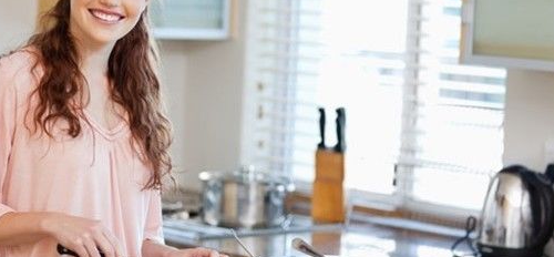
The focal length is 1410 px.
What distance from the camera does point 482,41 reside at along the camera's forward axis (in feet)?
11.4

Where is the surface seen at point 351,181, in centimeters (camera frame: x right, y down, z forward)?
(23, 16, 428)

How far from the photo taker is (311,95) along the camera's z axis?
4417 mm

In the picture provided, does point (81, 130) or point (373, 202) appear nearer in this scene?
point (81, 130)

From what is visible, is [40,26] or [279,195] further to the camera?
[279,195]

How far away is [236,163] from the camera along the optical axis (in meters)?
4.52

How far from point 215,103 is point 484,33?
1326 millimetres

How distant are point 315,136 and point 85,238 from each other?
2.22 meters

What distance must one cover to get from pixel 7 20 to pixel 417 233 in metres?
1.37

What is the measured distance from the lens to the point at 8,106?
7.61 ft

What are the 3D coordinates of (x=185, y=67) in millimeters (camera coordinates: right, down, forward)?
(-302, -203, 4669)

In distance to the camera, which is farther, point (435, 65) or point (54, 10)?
point (435, 65)

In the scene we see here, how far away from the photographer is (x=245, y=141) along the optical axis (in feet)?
14.8

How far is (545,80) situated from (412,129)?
21.0 inches

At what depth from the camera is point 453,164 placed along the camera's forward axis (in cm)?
399

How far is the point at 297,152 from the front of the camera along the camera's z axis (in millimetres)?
4465

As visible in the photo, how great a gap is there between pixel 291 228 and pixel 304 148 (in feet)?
1.60

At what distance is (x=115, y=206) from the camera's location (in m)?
2.44

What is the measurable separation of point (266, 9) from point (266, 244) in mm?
992

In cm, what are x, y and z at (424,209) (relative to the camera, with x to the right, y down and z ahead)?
(42, 23, 405)

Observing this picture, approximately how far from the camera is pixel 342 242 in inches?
150
